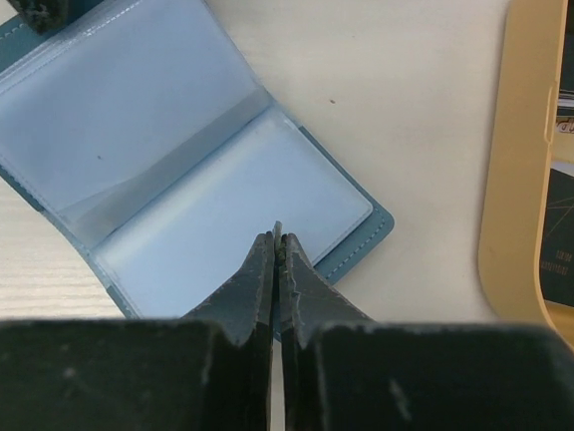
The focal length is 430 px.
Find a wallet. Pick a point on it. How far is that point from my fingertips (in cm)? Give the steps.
Where the fingertips would meet: pixel (277, 241), depth ≈ 15.0 cm
Wallet: pixel (118, 112), depth ≈ 16.0 cm
Forward = object depth − fingertip depth = 16.0 − 15.0 = 1.0 cm
Right of the fingertips ≈ -6.0 cm
Down from the fingertips ≈ -4.7 cm
Straight-line distance = √(forward² + right² + down²) = √(1.0² + (-6.0)² + (-4.7)²) = 7.7 cm
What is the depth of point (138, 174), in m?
0.165
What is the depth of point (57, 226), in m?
0.166
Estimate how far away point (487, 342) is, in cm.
3.3
